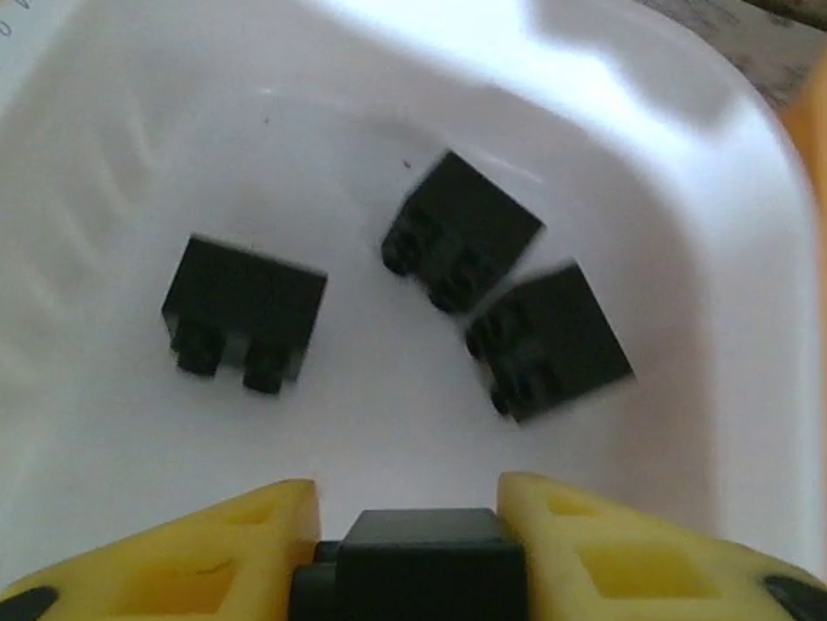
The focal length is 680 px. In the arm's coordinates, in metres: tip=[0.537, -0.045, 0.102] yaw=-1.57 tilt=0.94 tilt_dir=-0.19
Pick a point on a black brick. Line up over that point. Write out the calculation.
Black brick: at (416, 592)
Going straight down, the gripper lands at: (409, 510)
Offset right in the image: about -0.005 m
Offset up in the image: about -0.011 m
Image right, in the arm's axes = (cos(yaw), sin(yaw)) = (cos(-1.57), sin(-1.57)) = (0.001, -1.000)
Image up, in the arm's axes = (-sin(yaw), cos(yaw)) = (1.000, 0.001)
Move = offset right * image right + offset up * image up = -0.005 * (0.001, -1.000) + (-0.011) * (1.000, 0.001) = (-0.011, 0.005) m
New position = tip + move = (0.537, -0.045) + (-0.011, 0.005) = (0.526, -0.040) m
Distance to move = sqrt((-0.011)^2 + 0.005^2) = 0.012 m
Lined up before the move (within 0.02 m)? 0.012 < 0.02, so yes
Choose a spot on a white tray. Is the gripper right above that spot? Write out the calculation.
White tray: at (668, 141)
Going straight down, the gripper lands at: (409, 510)
Offset right in the image: about 0.077 m
Offset up in the image: about 0.094 m
Image right, in the arm's axes = (cos(yaw), sin(yaw)) = (cos(-1.57), sin(-1.57)) = (0.001, -1.000)
Image up, in the arm's axes = (-sin(yaw), cos(yaw)) = (1.000, 0.001)
Move = offset right * image right + offset up * image up = 0.077 * (0.001, -1.000) + 0.094 * (1.000, 0.001) = (0.094, -0.077) m
New position = tip + move = (0.537, -0.045) + (0.094, -0.077) = (0.631, -0.122) m
Distance to move = sqrt(0.094^2 + (-0.077)^2) = 0.122 m
Lined up (within 0.02 m)? 0.122 >= 0.02, so no
